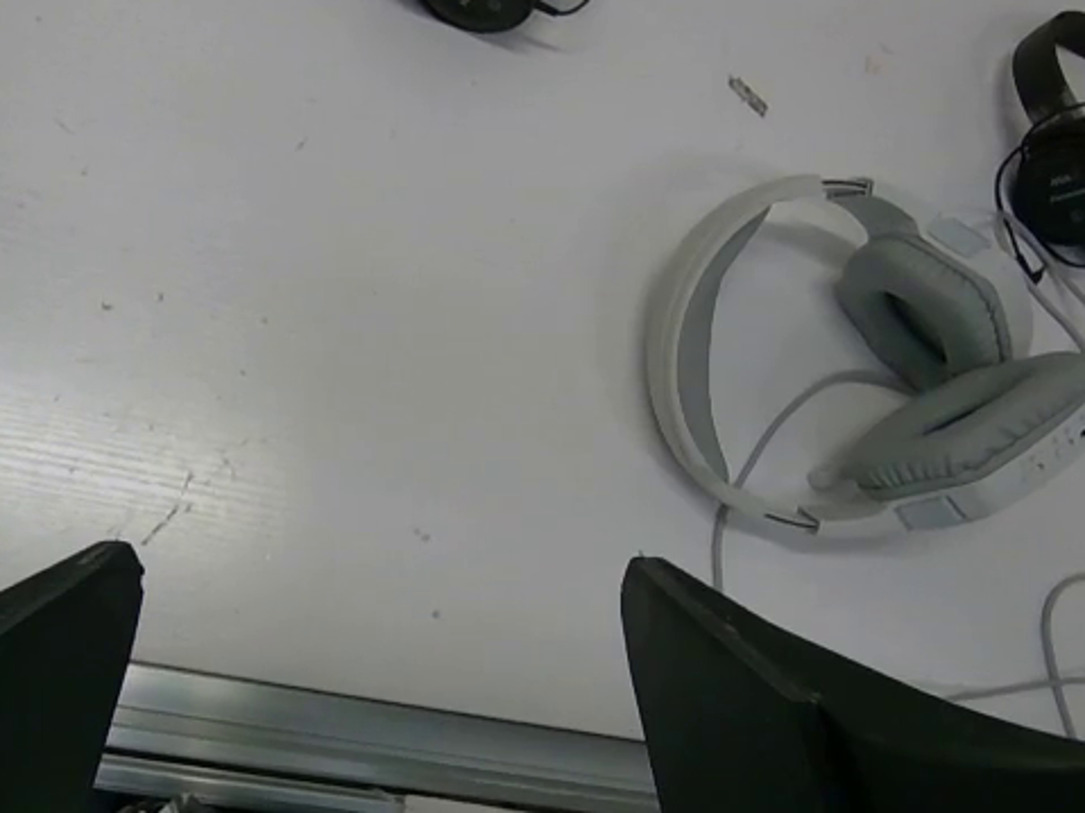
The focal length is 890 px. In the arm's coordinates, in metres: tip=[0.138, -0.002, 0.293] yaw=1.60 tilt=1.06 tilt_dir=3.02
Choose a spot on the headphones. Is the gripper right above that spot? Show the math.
Headphones: at (938, 302)
Going straight down, the gripper lands at: (247, 592)
Error right in the picture ~ 0.336 m
Error up in the picture ~ 0.148 m
Picture right, in the arm's axes = (cos(yaw), sin(yaw)) = (cos(1.60), sin(1.60)) = (-0.029, 1.000)
Picture up, in the arm's axes = (-sin(yaw), cos(yaw)) = (-1.000, -0.029)
Move = error right * picture right + error up * picture up = 0.336 * (-0.029, 1.000) + 0.148 * (-1.000, -0.029) = (-0.158, 0.332) m
Target = tip + move = (0.138, -0.002) + (-0.158, 0.332) = (-0.020, 0.330) m
Distance to move = sqrt((-0.158)**2 + 0.332**2) = 0.368 m
Lined up (within 0.02 m)? 0.368 >= 0.02, so no
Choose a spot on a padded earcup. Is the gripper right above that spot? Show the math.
Padded earcup: at (968, 426)
Going straight down, the gripper lands at: (247, 592)
Error right in the picture ~ 0.320 m
Error up in the picture ~ 0.078 m
Picture right, in the arm's axes = (cos(yaw), sin(yaw)) = (cos(1.60), sin(1.60)) = (-0.029, 1.000)
Picture up, in the arm's axes = (-sin(yaw), cos(yaw)) = (-1.000, -0.029)
Move = error right * picture right + error up * picture up = 0.320 * (-0.029, 1.000) + 0.078 * (-1.000, -0.029) = (-0.087, 0.318) m
Target = tip + move = (0.138, -0.002) + (-0.087, 0.318) = (0.051, 0.316) m
Distance to move = sqrt((-0.087)**2 + 0.318**2) = 0.330 m
Lined up (within 0.02 m)? 0.330 >= 0.02, so no
